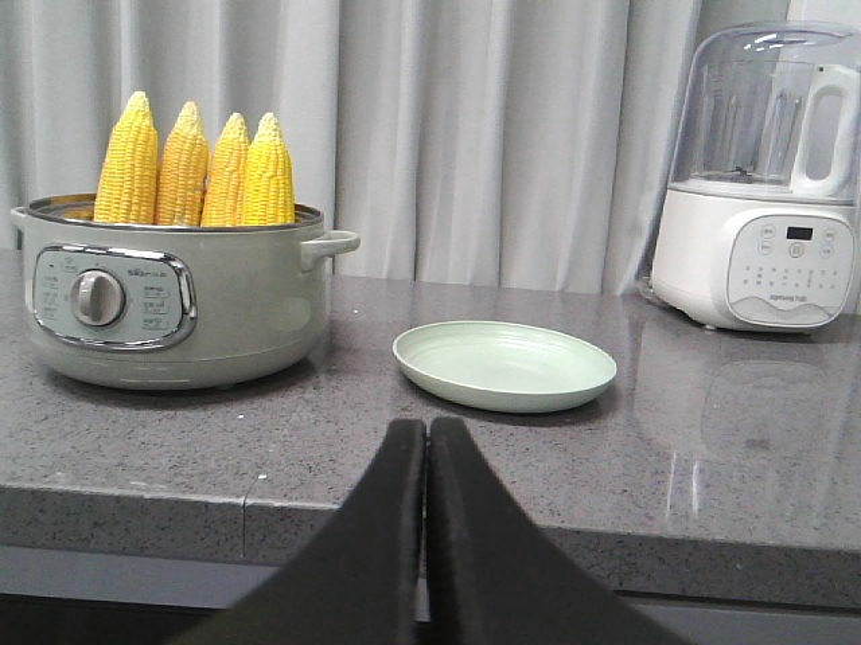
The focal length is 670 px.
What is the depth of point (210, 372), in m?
0.507
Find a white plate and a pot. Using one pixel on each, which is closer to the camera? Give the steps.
White plate: at (479, 363), depth ≈ 63.1 cm
Pot: at (139, 308), depth ≈ 47.4 cm
Depths: 47.4 < 63.1
Closer: pot
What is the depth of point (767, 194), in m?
0.791
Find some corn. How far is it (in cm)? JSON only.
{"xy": [129, 168], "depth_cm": 59.9}
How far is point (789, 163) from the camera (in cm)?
82.2
